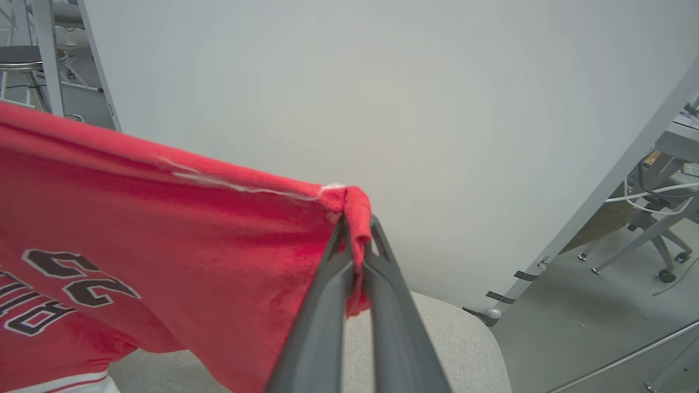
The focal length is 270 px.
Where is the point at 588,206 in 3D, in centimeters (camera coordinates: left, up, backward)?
(-44.9, -2.0, -48.9)

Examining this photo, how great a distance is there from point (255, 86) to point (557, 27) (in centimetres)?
54.6

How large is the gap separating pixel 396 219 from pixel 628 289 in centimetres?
139.2

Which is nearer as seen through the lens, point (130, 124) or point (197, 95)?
point (197, 95)

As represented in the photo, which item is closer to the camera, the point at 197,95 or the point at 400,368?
the point at 400,368

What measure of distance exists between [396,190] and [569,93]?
1.129 feet

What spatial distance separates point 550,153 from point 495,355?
36.5 centimetres

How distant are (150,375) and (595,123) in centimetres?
73.4

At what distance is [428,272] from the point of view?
709 millimetres

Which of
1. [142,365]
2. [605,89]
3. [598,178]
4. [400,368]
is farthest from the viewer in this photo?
[598,178]

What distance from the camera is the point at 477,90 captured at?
45.1 cm

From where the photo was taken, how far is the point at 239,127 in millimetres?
657

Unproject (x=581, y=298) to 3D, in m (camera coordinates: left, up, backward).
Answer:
(-1.018, -0.449, -1.137)

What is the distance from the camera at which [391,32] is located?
1.464 ft

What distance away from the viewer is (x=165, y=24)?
57.2cm

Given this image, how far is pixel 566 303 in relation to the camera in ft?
3.55

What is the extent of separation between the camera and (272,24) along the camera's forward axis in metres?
0.50

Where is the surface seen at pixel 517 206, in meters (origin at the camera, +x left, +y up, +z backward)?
(-0.341, -0.021, -0.535)

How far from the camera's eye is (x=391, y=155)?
56.6cm

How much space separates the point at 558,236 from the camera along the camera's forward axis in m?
0.54

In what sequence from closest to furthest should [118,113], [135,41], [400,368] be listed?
1. [400,368]
2. [135,41]
3. [118,113]

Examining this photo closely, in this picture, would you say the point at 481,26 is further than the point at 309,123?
No

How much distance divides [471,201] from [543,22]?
325 mm
